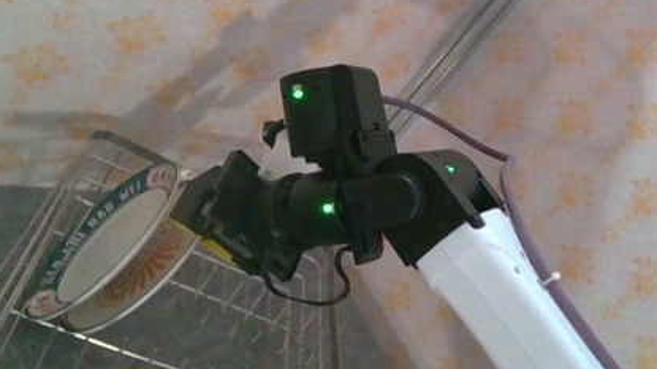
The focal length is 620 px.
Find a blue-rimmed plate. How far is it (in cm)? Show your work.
Location: (122, 222)
Edges: (35, 317), (173, 164)
Span in pixels = √((173 − 35)² + (317 − 164)²) = 206 px
True span ≈ 18.0 cm
Distance from the camera = focal length × true span ÷ span in pixels = 620 × 18.0 ÷ 206 = 54.2 cm
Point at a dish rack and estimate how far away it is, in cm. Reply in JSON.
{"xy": [244, 358], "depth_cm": 70.2}
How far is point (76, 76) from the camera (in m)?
0.617
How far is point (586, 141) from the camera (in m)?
0.795
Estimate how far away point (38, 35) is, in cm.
56.4
